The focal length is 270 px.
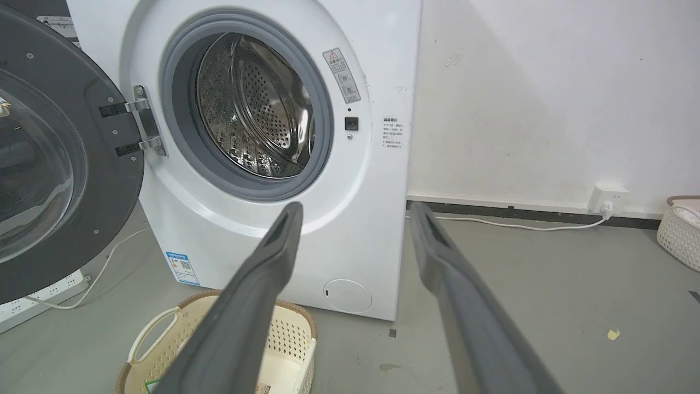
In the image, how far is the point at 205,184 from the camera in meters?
0.569

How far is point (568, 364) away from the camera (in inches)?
21.16

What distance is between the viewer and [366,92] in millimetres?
407

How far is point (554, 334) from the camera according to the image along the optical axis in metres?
0.598

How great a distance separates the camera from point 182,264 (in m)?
0.691

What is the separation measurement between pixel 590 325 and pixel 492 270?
245 millimetres

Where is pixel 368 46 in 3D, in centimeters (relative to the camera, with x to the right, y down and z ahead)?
(2.7, -19.9, 36.3)

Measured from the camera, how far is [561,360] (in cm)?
54.4

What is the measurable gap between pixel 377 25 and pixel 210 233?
537 millimetres

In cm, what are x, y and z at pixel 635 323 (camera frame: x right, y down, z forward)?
(68.1, 30.8, 60.0)

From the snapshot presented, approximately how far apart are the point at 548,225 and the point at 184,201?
112.5 centimetres

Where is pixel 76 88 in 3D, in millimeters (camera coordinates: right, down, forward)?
(-435, -167, 410)

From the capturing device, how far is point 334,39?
1.257ft

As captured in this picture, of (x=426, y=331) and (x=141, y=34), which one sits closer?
(x=141, y=34)

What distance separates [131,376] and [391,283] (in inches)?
18.64

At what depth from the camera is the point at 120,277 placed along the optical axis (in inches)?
31.95

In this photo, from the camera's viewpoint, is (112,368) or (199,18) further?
(112,368)

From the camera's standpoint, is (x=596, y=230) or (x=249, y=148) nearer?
(x=249, y=148)

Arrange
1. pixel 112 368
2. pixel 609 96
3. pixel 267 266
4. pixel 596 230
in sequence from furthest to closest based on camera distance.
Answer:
pixel 596 230 > pixel 609 96 > pixel 112 368 > pixel 267 266

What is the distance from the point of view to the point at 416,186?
3.310ft

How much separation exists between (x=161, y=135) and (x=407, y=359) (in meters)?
0.689

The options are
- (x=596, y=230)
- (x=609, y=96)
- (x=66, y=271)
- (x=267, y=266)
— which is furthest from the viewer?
(x=596, y=230)

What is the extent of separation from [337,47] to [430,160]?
2.137 ft
